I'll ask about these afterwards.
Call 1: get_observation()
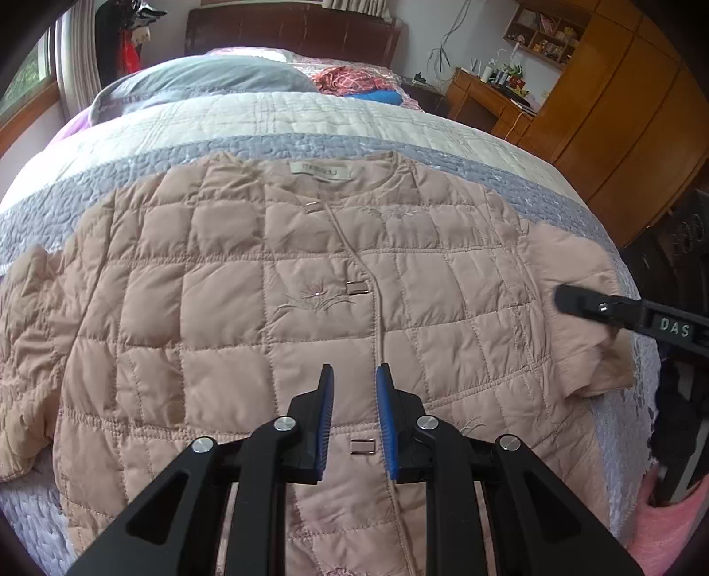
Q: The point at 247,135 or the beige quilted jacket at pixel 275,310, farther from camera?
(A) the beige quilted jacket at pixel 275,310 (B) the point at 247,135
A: B
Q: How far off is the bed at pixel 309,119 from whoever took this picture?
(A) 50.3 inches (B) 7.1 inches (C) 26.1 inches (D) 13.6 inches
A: D
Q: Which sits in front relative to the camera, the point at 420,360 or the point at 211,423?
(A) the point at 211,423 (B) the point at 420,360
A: A
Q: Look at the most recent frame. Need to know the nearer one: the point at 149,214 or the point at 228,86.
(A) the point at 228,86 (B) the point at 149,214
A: B
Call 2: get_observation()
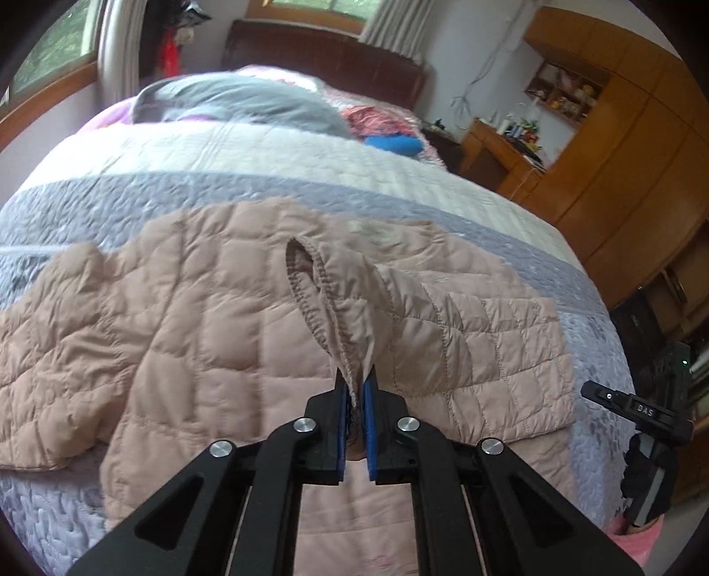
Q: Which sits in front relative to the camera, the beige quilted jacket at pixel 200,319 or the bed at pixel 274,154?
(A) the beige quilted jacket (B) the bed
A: A
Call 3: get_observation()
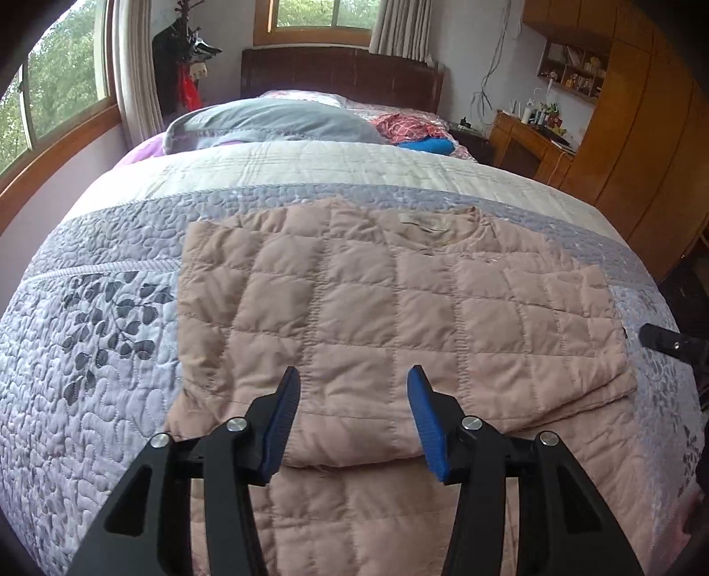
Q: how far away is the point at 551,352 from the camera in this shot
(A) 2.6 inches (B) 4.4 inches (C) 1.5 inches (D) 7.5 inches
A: D
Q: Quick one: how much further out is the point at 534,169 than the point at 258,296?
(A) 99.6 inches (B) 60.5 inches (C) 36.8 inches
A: B
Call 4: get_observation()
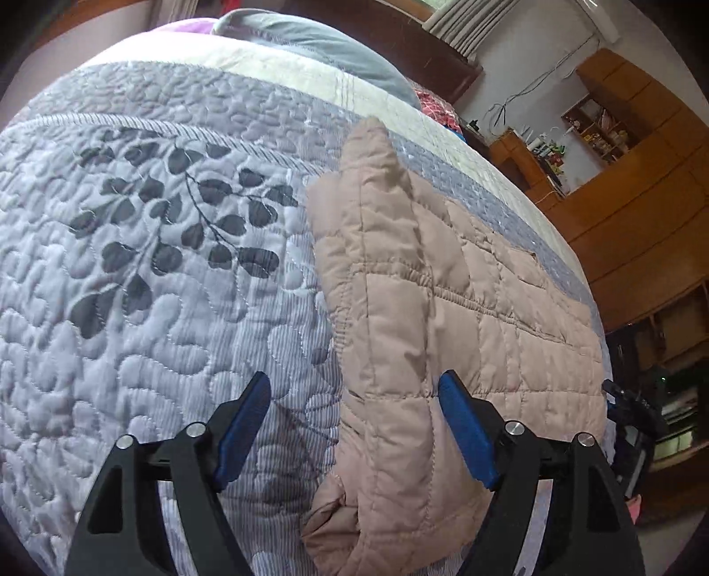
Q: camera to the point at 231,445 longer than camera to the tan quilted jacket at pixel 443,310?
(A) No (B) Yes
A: A
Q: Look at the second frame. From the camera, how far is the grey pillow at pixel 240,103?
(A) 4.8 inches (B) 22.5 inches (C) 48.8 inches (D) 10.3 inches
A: B
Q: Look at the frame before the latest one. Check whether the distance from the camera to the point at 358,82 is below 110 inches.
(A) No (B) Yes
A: B
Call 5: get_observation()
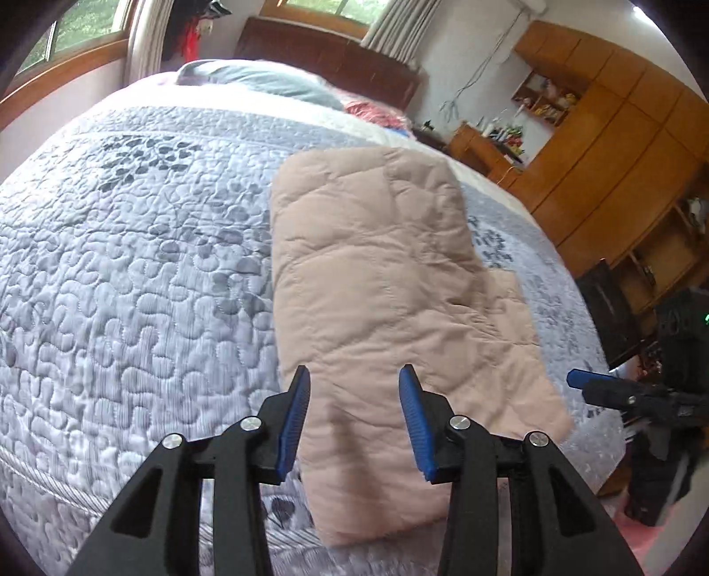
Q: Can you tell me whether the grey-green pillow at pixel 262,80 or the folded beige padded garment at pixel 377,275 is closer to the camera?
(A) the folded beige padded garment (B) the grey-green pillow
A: A
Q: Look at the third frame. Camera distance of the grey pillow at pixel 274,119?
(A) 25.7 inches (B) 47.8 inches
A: A
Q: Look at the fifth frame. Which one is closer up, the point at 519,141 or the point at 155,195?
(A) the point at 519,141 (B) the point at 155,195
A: B
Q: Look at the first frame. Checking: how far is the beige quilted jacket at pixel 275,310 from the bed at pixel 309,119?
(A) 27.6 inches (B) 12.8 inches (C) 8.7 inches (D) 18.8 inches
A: B
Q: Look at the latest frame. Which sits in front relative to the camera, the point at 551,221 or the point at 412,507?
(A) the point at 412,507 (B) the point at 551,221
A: A
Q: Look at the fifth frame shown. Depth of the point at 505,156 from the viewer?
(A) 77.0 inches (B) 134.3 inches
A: A
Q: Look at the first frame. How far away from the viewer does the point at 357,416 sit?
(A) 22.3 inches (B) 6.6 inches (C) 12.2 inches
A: B
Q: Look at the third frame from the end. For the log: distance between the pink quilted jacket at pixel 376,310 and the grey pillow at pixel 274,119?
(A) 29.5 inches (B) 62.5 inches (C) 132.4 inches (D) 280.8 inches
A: A
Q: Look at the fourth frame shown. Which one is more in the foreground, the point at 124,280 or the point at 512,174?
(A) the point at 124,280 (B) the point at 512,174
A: A
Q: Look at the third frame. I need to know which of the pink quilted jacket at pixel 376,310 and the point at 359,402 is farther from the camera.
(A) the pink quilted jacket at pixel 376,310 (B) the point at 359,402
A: A
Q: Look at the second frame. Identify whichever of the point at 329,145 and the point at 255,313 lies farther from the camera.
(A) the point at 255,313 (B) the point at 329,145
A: B
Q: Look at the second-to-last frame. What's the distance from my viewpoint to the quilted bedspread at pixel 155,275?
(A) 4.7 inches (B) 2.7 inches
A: A
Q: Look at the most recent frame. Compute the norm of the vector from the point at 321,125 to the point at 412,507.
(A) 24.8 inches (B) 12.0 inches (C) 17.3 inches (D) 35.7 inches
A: A
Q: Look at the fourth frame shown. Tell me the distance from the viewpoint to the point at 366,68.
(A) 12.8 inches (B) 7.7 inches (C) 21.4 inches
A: C
